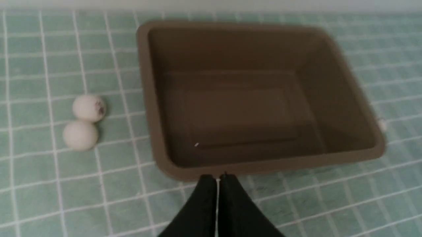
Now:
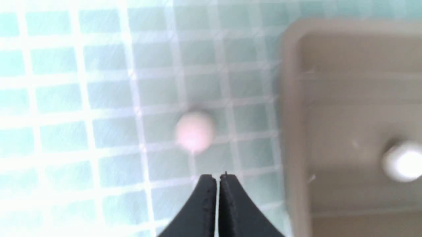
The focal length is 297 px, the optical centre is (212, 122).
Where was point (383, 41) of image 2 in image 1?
[211, 33]
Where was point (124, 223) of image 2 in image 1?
[31, 178]
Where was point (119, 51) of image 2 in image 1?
[37, 62]
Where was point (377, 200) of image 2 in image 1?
[247, 154]
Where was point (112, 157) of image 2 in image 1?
[25, 130]
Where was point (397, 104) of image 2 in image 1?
[253, 90]
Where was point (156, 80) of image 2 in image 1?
[64, 78]
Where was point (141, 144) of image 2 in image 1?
[50, 120]
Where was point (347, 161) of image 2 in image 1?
[219, 128]
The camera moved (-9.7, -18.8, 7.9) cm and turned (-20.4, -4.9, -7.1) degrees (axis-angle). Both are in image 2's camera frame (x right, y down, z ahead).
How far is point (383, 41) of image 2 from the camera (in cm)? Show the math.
In image 1: (211, 33)
Lens distortion: small
With the camera's turn undone = (211, 33) rotated by (20.4, 4.9, 7.1) degrees = (260, -101)
Parallax in y = -101 - 41 = -142 px
Pixels from centre = -101 - 122 = -223 px
Depth = (focal length * move down - pixels from centre * move ahead) / parallax = (297 * (-18.8) - (-223) * 7.9) / (-142) = (-5583.6 - (-1761.7)) / (-142) = -3821.9 / (-142) = 26.9 cm
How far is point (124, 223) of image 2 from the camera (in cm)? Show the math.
In image 1: (31, 178)
Lens distortion: small
With the camera's turn undone = (31, 178) rotated by (20.4, 4.9, 7.1) degrees = (64, 51)
Parallax in y = 51 - 223 = -172 px
Pixels from centre = 51 - 122 = -71 px
Depth = (focal length * move down - pixels from centre * move ahead) / parallax = (297 * (-18.8) - (-71) * 7.9) / (-172) = (-5583.6 - (-560.9)) / (-172) = -5022.7 / (-172) = 29.2 cm
